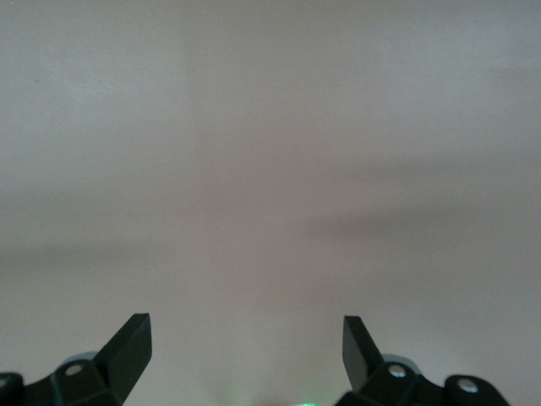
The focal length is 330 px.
(1) Report the depth value at pixel (506, 31). Report lengths in centimeters.
Solution: approximately 48.7 cm
(2) From where this photo was taken, how far away is pixel (226, 204)? Report lengths in centimeters.
Solution: approximately 54.2 cm
(3) Going by depth from the camera, is pixel (511, 113) the nearer one relative to pixel (93, 352)? Answer yes or no.
Solution: yes
(4) Taking depth into account, what's the distance between pixel (93, 352) and pixel (374, 271)? Report lengths in centimeters.
Solution: approximately 54.5 cm
(5) distance from camera to pixel (70, 297)? Report lengths in centimeters.
Solution: approximately 57.8 cm
(6) Pixel (374, 271) is how far from the camera? Report lengths in centimeters.
Solution: approximately 58.9 cm
